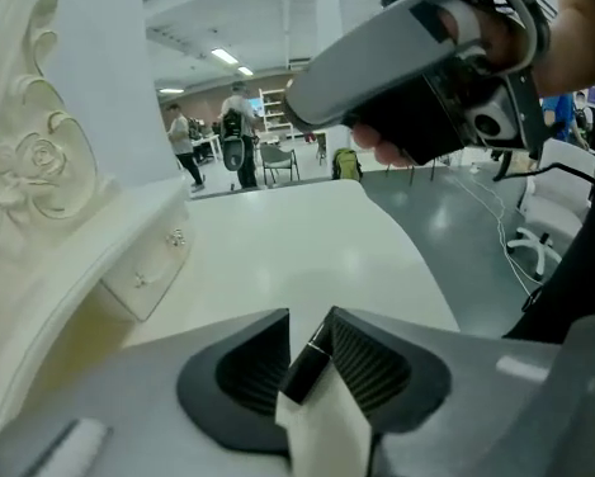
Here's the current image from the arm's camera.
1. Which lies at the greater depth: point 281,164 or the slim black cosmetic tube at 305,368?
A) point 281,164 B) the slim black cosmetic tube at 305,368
A)
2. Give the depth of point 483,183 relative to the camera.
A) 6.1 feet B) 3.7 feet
A)
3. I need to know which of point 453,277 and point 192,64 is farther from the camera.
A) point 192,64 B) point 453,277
A)
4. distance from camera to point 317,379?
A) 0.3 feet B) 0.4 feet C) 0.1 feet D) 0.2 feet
B)
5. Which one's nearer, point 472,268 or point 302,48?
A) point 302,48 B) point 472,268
B)
